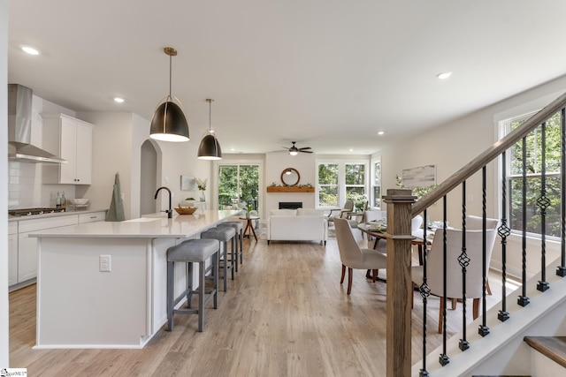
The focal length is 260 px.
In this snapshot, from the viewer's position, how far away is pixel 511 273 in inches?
142

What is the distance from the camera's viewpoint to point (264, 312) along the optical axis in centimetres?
253

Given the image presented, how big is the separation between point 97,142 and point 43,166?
86cm

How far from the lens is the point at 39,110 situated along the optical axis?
3775mm

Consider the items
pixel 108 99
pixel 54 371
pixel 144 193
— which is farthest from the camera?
pixel 144 193

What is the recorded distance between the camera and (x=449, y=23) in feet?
6.72

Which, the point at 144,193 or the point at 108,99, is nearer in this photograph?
the point at 108,99

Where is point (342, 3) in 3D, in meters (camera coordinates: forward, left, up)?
(1.86, -0.43, 1.33)

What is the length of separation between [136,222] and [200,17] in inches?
79.4

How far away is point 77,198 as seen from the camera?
177 inches

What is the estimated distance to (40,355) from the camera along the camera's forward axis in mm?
1864

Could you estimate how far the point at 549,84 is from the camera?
3125 mm

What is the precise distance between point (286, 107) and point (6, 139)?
3519mm

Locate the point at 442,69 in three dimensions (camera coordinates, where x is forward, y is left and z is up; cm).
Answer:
(281, -173, 130)

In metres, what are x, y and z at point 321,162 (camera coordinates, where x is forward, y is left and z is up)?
(9.21, -1.37, 0.94)

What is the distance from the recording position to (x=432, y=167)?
216 inches

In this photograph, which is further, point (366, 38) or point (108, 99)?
point (108, 99)

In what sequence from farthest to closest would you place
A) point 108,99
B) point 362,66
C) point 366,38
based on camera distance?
point 108,99
point 362,66
point 366,38

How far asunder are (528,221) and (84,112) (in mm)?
7041

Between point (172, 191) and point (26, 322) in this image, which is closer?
point (26, 322)

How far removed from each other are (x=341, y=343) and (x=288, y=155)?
22.9 ft

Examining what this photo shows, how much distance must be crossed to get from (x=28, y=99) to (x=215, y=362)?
411 centimetres

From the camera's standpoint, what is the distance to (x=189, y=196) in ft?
23.3
